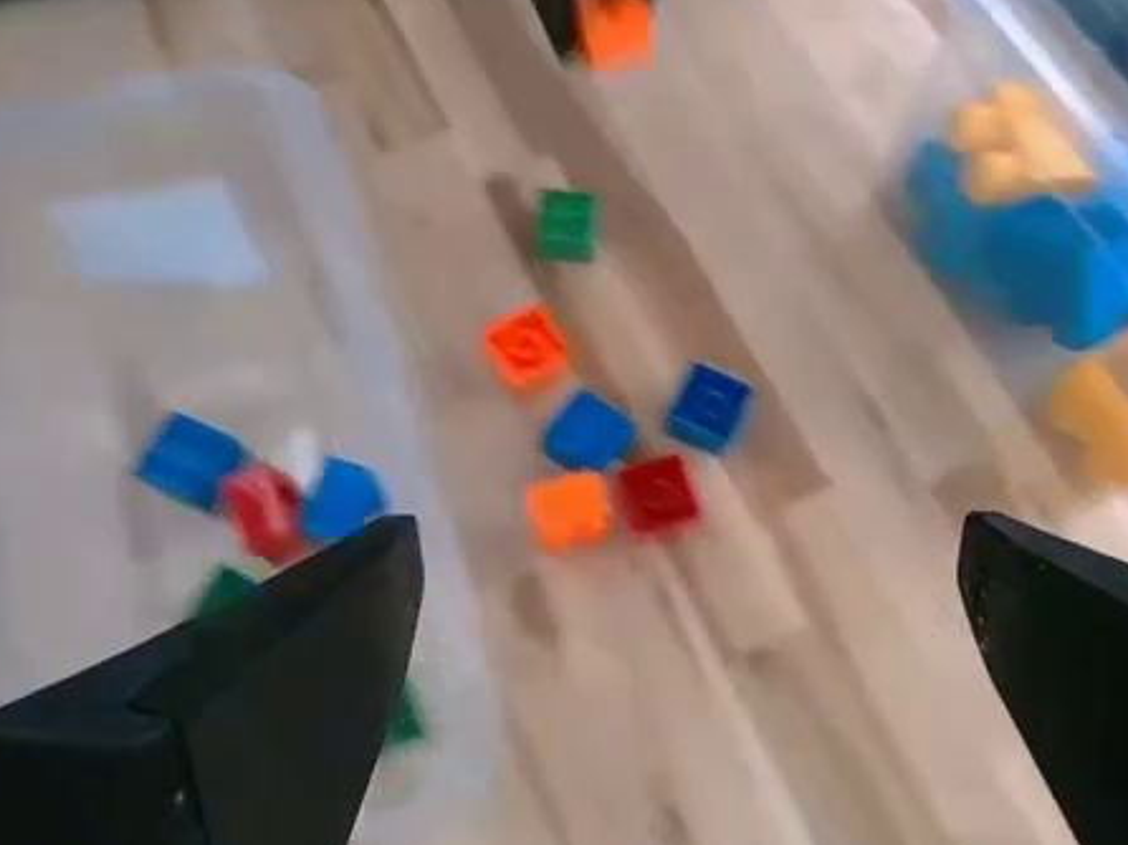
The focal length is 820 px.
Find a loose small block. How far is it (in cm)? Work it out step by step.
Location: (595, 444)
Opposite edges: (554, 413), (623, 460)
Size in pixels = sqrt((623 - 554)^2 + (460 - 413)^2) = 83 px
Real size: about 3.8 cm
Depth = focal length * real size / size in pixels = 820 * 3.8 / 83 = 37.5 cm
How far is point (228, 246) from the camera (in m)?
0.416
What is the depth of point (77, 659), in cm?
33.7
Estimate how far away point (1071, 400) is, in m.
0.390
